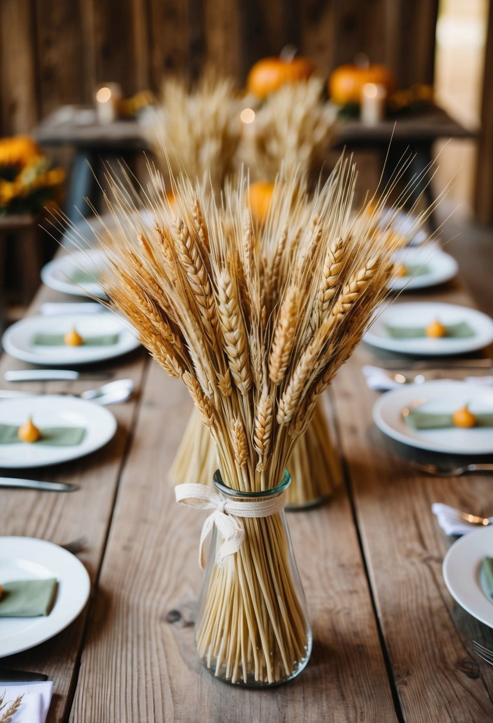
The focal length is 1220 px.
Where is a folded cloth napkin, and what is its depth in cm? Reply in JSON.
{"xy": [422, 331], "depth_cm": 218.5}
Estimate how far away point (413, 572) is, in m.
1.530
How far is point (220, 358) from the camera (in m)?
1.279
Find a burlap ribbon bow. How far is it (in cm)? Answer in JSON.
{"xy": [225, 515], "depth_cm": 130.5}
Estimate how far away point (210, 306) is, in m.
1.247
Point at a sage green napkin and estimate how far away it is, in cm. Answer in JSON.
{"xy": [61, 340], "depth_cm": 212.6}
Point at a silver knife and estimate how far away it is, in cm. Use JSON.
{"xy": [52, 374], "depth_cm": 201.0}
